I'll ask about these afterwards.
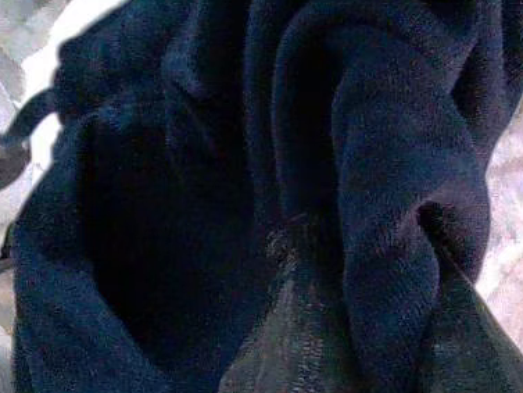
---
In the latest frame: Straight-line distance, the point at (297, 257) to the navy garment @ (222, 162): 50 mm.
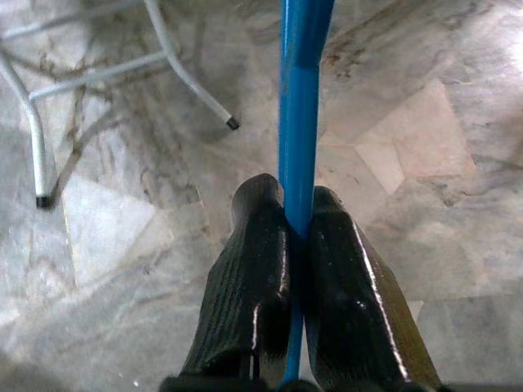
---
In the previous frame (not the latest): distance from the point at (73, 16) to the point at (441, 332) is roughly 1078 mm
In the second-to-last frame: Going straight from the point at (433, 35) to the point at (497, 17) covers 17 mm.
